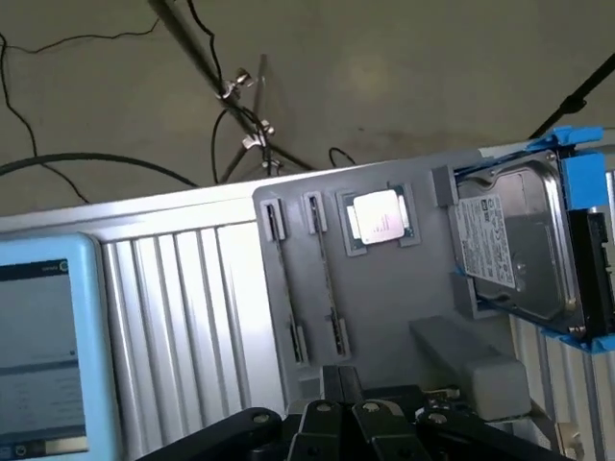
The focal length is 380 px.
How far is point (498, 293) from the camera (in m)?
0.265
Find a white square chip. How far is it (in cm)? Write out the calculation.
Location: (377, 210)
Edge pixels: (374, 192), (384, 240)
Apparent size = √((384 − 374)² + (240 − 192)²) = 49 px
Physical size ≈ 4.2 cm
Distance = focal length × physical size / apparent size = 380 × 4.2 / 49 = 32.6 cm
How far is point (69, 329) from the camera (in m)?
0.316
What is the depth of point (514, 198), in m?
0.222
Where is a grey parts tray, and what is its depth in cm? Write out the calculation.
Location: (344, 295)
Edge pixels: (270, 297), (454, 267)
Apparent size = √((454 − 270)² + (297 − 267)²) = 186 px
Physical size ≈ 16.7 cm
Distance = focal length × physical size / apparent size = 380 × 16.7 / 186 = 34.1 cm
